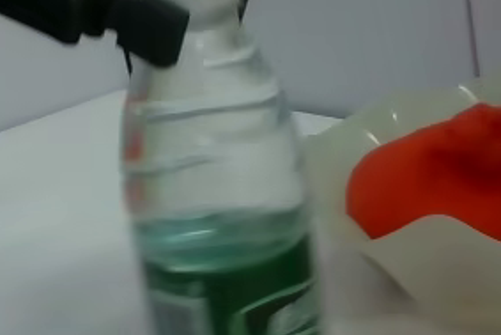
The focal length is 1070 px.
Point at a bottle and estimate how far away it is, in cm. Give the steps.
Pixel: (211, 140)
Edges: (132, 216), (305, 194)
Span in the image = √((305 − 132)² + (216 − 194)²) = 174 px
Actual span ≈ 5.7 cm
Distance = focal length × actual span ÷ span in the image = 1070 × 5.7 ÷ 174 = 35.1 cm
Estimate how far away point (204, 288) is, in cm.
34.4
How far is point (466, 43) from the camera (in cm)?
62.2
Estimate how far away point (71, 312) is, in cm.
53.4
